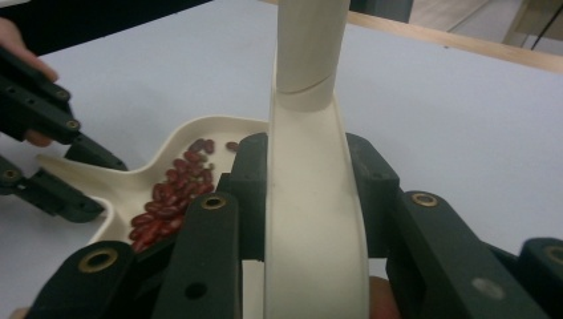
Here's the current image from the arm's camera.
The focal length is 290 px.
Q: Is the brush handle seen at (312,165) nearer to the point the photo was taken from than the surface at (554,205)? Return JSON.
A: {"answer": true}
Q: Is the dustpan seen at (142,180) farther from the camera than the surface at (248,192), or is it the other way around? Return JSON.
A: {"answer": "dustpan seen at (142,180)"}
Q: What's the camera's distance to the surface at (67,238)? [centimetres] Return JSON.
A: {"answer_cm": 18.0}
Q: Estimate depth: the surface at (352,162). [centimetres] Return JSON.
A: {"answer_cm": 8.9}
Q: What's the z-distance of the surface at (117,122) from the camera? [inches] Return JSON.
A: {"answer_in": 10.5}
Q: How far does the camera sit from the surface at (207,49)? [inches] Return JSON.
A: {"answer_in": 14.6}
